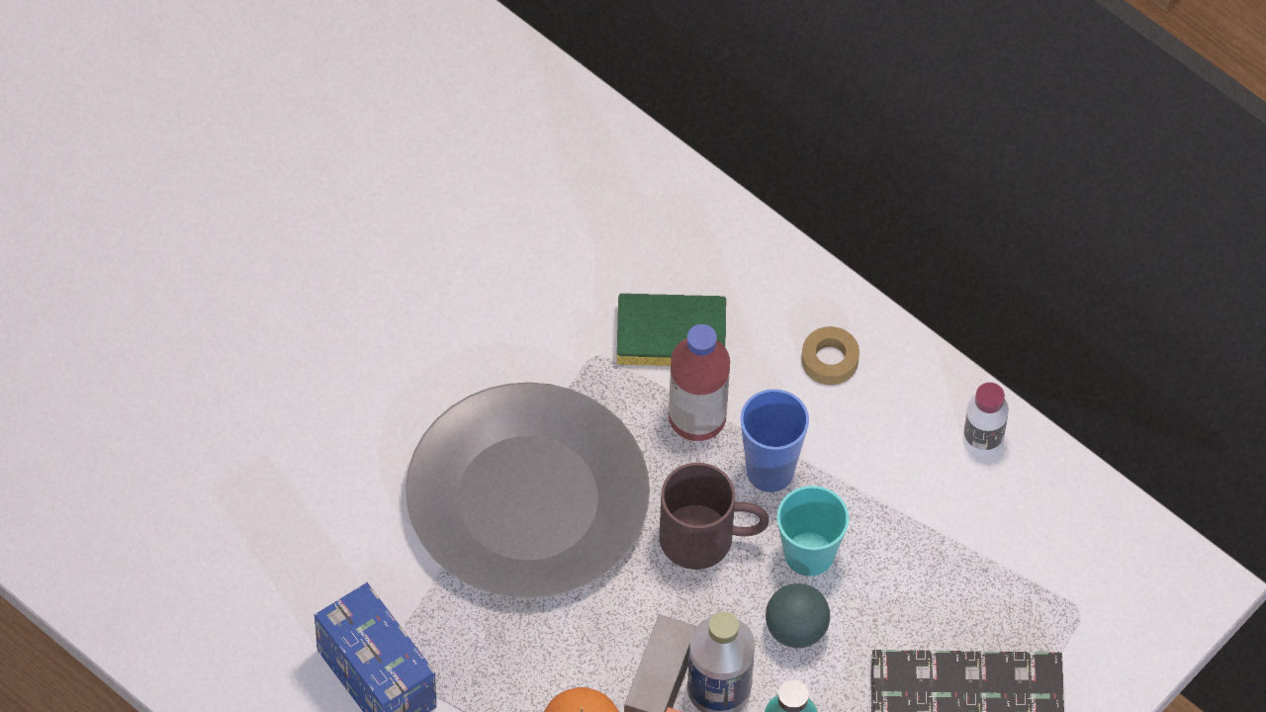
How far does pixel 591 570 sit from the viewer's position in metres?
5.328

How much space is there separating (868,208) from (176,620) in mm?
974

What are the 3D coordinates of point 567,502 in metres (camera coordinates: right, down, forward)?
(-0.069, 0.153, 5.383)

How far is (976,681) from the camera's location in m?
5.253

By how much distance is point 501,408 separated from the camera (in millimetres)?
5424

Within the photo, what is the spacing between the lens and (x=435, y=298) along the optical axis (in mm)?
5508

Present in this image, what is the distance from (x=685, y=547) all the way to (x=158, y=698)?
56.2cm

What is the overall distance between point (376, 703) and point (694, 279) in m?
0.632

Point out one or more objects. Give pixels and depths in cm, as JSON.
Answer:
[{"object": "ball", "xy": [797, 615], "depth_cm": 525.8}]

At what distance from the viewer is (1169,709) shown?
19.927ft

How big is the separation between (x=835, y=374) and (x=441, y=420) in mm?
419

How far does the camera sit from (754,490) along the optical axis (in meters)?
5.399

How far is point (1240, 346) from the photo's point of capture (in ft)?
17.702

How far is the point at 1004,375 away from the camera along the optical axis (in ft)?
19.130

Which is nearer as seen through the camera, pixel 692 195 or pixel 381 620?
pixel 381 620

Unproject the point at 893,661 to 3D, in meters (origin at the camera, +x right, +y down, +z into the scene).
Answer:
(0.266, 0.311, 5.263)
